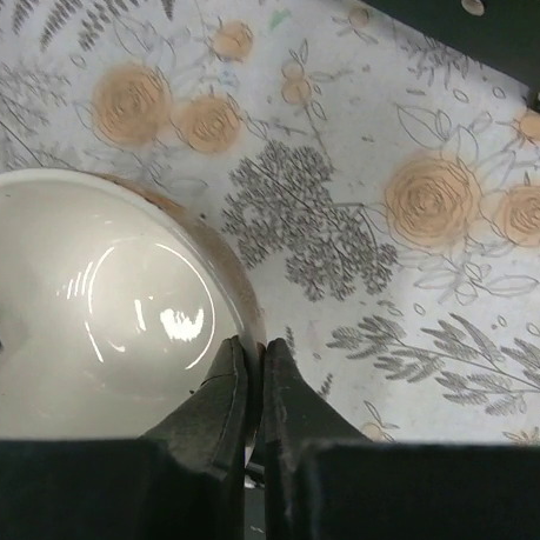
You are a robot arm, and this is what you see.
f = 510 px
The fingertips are 3.2 inches off the table.
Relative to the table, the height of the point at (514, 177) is 0.0 inches.
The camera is 9.0 inches above the table.
